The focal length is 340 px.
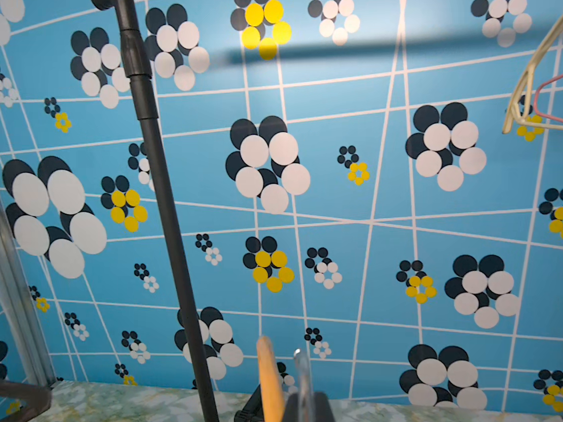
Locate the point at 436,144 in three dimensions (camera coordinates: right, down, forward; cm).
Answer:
(26.2, -10.3, 55.3)

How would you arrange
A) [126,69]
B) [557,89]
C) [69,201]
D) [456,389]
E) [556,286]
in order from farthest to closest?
[69,201] → [456,389] → [556,286] → [557,89] → [126,69]

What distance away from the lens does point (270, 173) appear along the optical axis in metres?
0.632

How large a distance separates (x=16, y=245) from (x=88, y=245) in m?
0.202

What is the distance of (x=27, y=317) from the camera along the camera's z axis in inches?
33.20

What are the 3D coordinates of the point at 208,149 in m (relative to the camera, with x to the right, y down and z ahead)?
(-0.137, -0.109, 0.650)

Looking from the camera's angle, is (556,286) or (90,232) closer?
(556,286)

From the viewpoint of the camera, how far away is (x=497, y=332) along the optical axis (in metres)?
0.596

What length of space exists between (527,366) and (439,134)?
44.0 cm

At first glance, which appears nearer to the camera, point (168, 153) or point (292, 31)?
point (292, 31)

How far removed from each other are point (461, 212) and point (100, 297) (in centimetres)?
79.0

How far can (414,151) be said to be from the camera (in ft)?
1.851

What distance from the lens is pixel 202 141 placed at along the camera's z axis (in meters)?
0.649

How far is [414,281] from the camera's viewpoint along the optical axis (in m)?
0.613

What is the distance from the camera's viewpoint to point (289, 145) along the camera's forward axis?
61.2cm

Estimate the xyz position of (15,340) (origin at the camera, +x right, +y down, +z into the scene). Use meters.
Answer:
(-0.648, 0.297, 0.840)

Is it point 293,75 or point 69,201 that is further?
point 69,201

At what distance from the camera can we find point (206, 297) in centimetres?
72.7

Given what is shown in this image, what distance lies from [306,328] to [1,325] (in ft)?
2.383

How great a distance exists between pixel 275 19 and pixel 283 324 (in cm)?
53.8

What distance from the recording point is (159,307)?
2.501 ft

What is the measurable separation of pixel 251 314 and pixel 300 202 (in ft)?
0.837

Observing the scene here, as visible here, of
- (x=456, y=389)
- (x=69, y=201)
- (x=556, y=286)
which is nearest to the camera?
(x=556, y=286)
